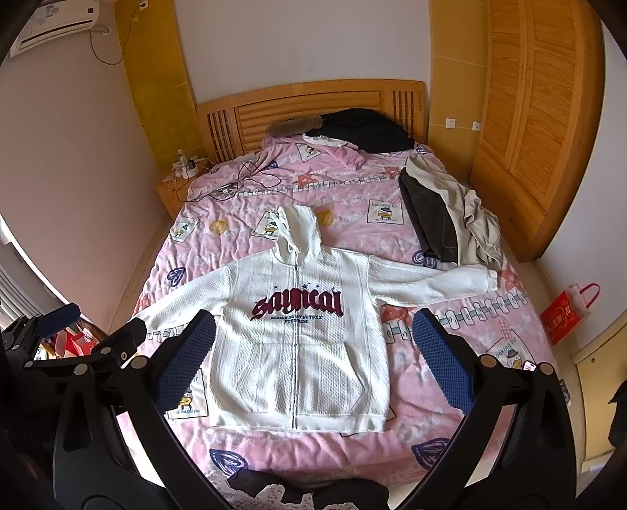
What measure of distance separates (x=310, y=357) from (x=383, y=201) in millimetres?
857

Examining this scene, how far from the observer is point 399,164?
1.458 metres

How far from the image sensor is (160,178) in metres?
1.935

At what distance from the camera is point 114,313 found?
1.310m

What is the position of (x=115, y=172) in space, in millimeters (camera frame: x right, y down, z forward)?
(-1555, -549, 1359)

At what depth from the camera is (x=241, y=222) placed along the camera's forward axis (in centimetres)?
121.1

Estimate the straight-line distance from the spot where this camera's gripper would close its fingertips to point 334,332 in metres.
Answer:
0.675

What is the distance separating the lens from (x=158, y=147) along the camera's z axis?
1.745m

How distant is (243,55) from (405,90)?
48.01 inches

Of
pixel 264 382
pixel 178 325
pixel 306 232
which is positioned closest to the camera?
pixel 264 382

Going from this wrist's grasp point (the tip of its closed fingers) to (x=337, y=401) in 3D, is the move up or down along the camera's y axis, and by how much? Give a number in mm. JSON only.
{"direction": "down", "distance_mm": 417}

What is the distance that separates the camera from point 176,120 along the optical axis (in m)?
1.597

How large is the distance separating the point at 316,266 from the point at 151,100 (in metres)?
1.935

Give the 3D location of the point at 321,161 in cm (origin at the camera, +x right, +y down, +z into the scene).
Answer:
(4.9, -51.3, 149.0)

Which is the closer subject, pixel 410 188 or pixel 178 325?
pixel 178 325

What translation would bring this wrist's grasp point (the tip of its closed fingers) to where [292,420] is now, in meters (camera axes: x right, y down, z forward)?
(-0.061, 0.464, 0.416)

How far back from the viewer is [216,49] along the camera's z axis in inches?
49.20

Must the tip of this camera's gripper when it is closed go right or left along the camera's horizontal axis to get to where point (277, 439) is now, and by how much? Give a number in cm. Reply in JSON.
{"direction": "left", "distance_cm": 10.3}

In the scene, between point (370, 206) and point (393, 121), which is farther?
point (393, 121)

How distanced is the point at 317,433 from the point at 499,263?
944mm

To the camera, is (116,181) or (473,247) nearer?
(473,247)

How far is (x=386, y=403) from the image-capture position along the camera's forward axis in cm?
55.5

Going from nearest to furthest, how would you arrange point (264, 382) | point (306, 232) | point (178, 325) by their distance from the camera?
point (264, 382) < point (178, 325) < point (306, 232)

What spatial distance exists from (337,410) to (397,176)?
1269mm

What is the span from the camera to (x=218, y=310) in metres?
0.834

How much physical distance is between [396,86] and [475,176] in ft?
3.540

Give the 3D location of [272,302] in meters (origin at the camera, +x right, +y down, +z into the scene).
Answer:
(-0.151, 0.218, 0.853)
